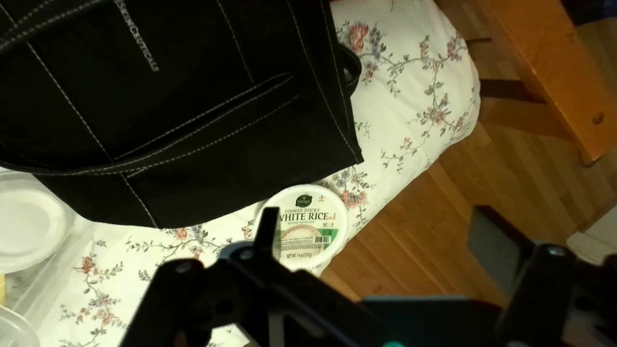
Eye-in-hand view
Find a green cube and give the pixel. not visible
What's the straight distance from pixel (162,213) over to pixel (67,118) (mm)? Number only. 142
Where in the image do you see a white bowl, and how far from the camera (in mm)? (308,226), 509 mm
